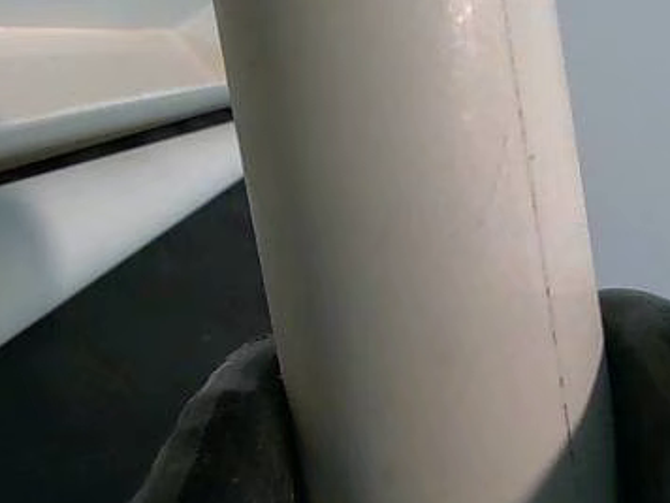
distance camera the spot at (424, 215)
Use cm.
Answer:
6.8
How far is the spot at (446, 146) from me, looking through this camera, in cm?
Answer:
6.8
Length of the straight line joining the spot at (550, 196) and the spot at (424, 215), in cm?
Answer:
1.3
